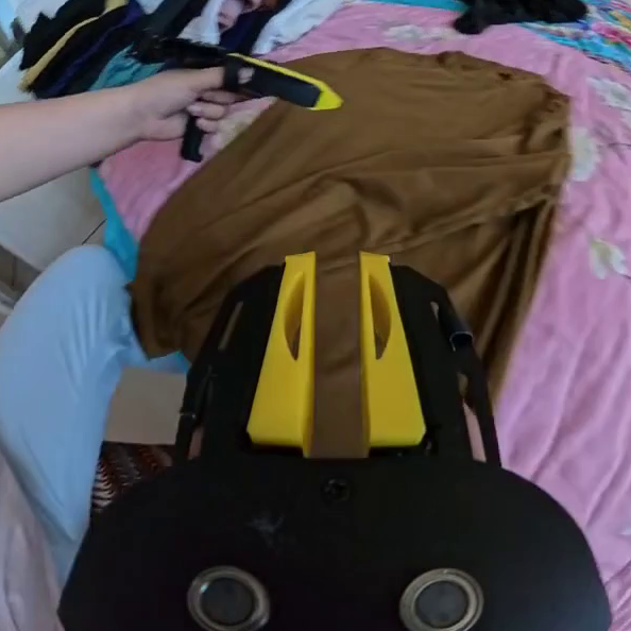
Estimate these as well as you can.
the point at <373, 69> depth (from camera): 35 cm
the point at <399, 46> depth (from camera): 37 cm
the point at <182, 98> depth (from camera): 20 cm
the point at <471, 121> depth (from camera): 28 cm
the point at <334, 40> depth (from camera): 42 cm
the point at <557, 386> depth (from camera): 18 cm
